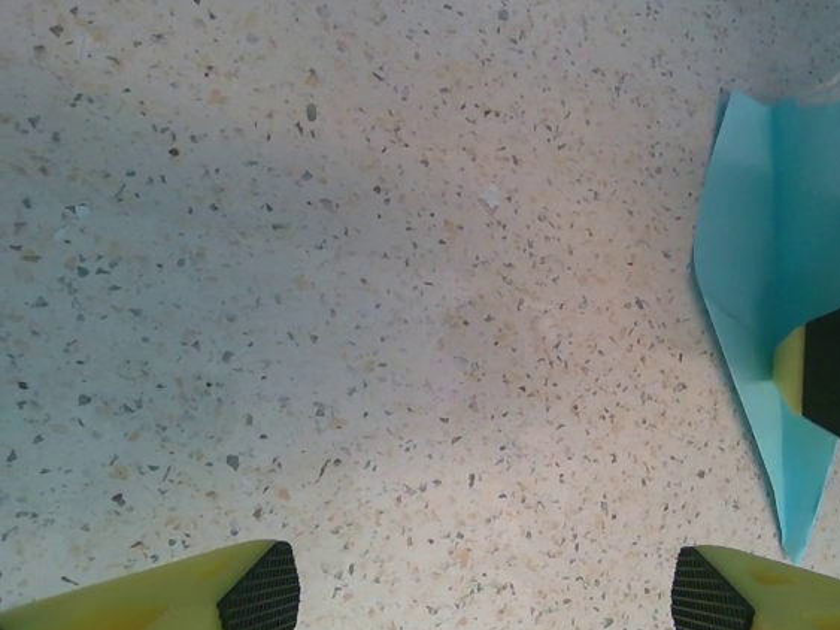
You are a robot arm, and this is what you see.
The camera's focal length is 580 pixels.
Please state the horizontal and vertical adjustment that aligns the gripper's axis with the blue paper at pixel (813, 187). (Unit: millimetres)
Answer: The gripper should go 142mm to the right and 25mm up.
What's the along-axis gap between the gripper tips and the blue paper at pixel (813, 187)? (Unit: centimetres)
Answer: About 19.2cm.
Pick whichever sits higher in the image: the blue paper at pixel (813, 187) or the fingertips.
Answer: The blue paper at pixel (813, 187) is higher in the image.
